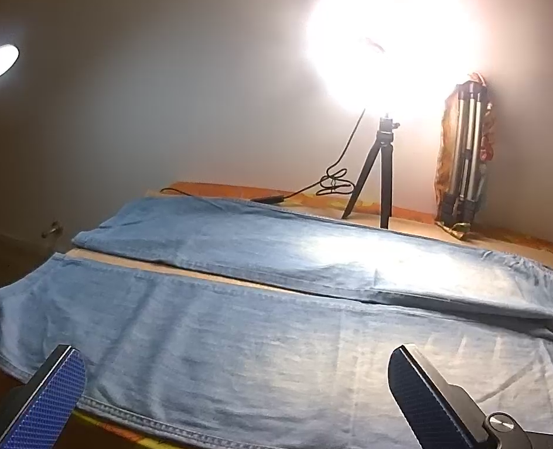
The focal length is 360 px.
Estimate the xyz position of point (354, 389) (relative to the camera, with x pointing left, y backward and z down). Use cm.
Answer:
(-7.3, -29.4, 14.7)

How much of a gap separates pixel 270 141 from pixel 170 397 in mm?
569

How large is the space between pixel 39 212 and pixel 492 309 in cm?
121.1

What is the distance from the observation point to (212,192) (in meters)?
0.76

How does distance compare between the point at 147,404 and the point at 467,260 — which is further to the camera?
the point at 467,260

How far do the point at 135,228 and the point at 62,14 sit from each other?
2.172 feet

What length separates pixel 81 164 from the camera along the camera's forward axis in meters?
0.87

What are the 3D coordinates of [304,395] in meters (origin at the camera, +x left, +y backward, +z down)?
(-0.027, -0.287, 0.148)

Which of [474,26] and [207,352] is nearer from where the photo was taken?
[207,352]

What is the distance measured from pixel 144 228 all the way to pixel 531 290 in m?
0.63

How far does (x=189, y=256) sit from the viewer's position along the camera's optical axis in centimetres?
48.6

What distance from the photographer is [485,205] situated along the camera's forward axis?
25.39 inches

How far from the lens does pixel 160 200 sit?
0.67 metres

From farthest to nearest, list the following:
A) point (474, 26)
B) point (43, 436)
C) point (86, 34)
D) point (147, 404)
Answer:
point (86, 34)
point (474, 26)
point (147, 404)
point (43, 436)

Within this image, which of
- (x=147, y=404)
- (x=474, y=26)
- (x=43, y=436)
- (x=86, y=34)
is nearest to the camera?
(x=43, y=436)

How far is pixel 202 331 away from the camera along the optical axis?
35.5 cm

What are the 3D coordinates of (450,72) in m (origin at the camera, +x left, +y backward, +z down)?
(-0.321, -0.556, -0.276)

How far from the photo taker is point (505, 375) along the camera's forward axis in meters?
0.30

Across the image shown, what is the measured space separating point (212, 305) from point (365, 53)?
1.640 ft

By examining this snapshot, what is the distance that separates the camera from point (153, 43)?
27.32 inches

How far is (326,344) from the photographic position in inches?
13.70

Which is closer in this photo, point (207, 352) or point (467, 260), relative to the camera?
point (207, 352)

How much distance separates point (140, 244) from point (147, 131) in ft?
1.29
